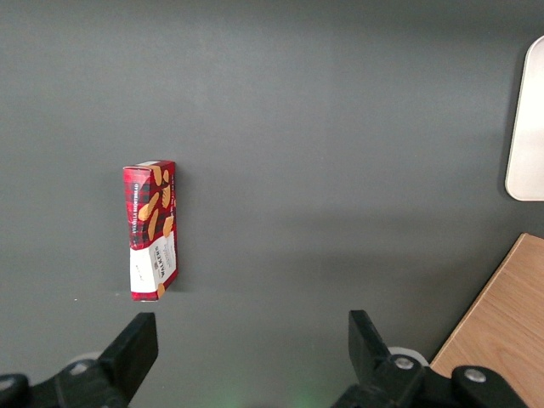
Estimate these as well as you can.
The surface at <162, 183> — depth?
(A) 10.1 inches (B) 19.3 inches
B
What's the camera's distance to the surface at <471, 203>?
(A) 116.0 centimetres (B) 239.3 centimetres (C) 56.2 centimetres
C
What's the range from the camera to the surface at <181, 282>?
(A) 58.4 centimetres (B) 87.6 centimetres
A
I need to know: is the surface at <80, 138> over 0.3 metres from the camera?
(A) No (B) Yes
B
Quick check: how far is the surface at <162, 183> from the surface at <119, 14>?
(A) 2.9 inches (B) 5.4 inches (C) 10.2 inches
C
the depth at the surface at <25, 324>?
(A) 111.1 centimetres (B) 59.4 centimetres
B
